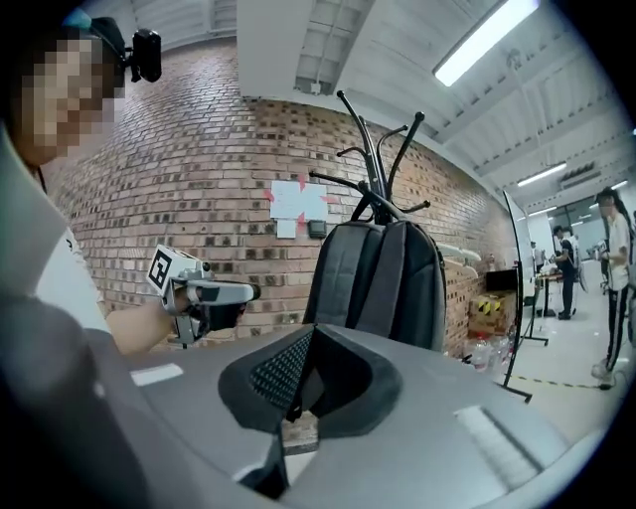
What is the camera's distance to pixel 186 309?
199mm

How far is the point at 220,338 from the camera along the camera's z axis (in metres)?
0.584

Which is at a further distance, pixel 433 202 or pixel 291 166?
pixel 433 202

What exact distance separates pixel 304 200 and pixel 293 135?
0.496m

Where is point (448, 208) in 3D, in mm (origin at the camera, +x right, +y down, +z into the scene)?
(1279, -434, 1171)

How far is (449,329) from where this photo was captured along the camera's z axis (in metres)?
0.992

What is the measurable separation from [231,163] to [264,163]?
19.6 centimetres

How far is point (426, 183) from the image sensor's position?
1118mm

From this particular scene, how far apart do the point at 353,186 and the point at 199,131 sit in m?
1.109

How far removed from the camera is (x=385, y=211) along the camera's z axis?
0.365 m

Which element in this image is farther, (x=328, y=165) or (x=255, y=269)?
(x=328, y=165)

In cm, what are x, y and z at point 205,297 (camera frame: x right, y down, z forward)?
(-14.2, 5.7, 15.8)

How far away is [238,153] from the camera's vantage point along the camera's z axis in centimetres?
72.7

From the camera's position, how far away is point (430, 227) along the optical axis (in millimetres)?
1038

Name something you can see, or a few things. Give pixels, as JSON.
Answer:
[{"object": "backpack", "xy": [383, 273]}]

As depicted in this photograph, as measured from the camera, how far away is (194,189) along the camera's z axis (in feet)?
2.096

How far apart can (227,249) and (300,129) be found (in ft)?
2.971

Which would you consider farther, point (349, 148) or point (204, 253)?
point (204, 253)
